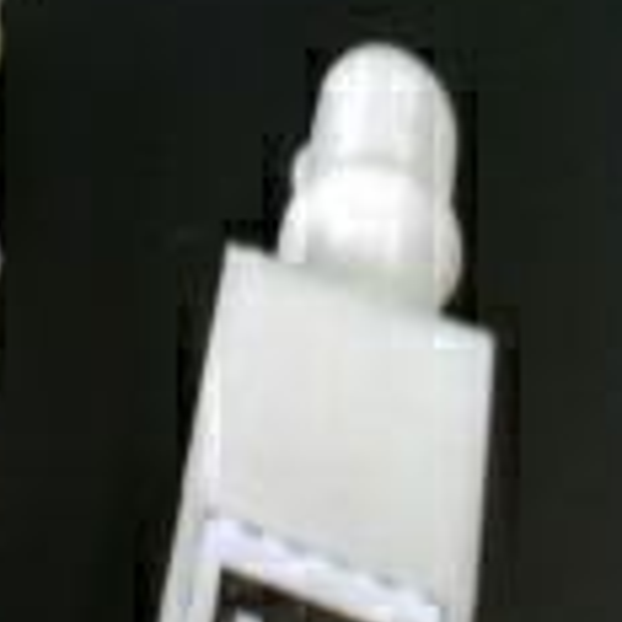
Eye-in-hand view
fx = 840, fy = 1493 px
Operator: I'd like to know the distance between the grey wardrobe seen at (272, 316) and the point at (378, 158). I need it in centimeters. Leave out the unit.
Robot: not in view
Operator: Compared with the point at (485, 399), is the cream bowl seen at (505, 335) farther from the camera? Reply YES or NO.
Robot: not in view
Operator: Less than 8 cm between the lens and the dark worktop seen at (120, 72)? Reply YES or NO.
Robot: NO
